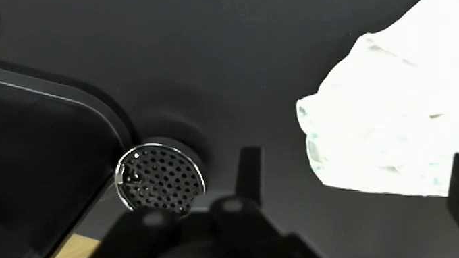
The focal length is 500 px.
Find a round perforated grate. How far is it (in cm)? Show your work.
Pixel: (160, 178)
Edge pixels: (115, 173), (203, 181)
Span in the image = √((203 - 115)² + (181 - 173)²) = 88 px
Physical span ≈ 8.7 cm
Depth = focal length · physical span / span in the image = 500 · 8.7 / 88 = 49.4 cm
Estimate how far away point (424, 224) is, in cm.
50.5
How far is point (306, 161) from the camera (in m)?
0.489
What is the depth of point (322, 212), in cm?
51.3
